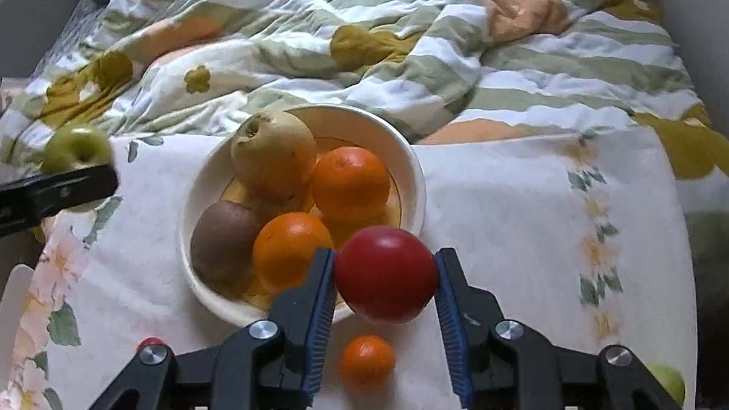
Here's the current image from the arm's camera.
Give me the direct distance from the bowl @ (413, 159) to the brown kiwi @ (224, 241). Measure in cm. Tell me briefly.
Straight line: 15 cm.
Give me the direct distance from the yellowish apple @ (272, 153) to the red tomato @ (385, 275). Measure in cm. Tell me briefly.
Straight line: 19 cm.
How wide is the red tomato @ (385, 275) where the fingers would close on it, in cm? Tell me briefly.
The red tomato @ (385, 275): about 3 cm.
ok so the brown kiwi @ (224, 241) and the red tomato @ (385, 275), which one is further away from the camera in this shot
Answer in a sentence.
My answer is the brown kiwi.
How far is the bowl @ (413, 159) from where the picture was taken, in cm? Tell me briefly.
28 cm or so.
